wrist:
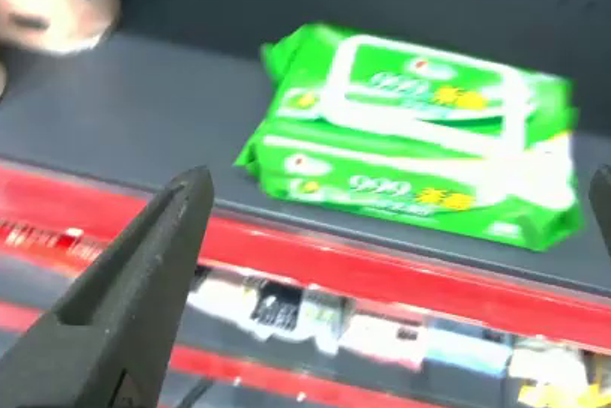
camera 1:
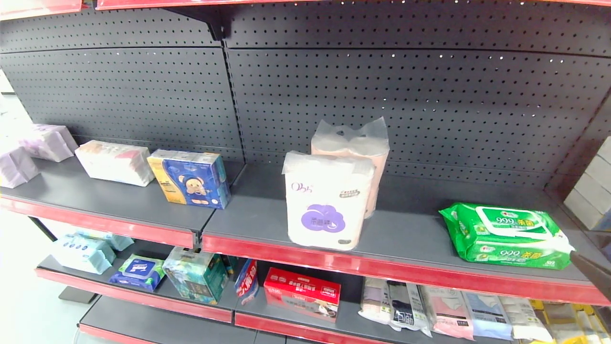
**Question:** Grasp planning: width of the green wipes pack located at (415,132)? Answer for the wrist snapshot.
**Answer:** 11 cm

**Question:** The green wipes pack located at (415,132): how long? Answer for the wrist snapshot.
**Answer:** 18 cm

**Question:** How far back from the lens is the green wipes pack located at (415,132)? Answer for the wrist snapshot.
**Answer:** 27 cm

